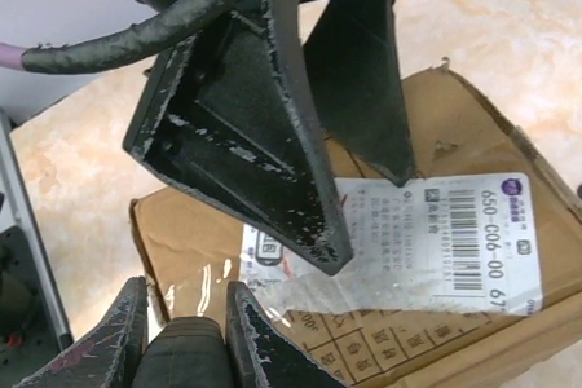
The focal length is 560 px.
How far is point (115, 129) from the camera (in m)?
0.662
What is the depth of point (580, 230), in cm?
23.1
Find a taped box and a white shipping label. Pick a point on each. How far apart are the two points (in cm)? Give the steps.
Taped box: pixel (485, 277), depth ≈ 23.5 cm
White shipping label: pixel (444, 234), depth ≈ 24.8 cm
Gap across the image ≈ 2.2 cm
Depth gap = 24.8 - 23.5 = 1.3 cm
Distance = sqrt(gap across the image^2 + depth gap^2) = sqrt(2.2^2 + 1.3^2) = 2.6 cm
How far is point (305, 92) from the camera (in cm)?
17.3
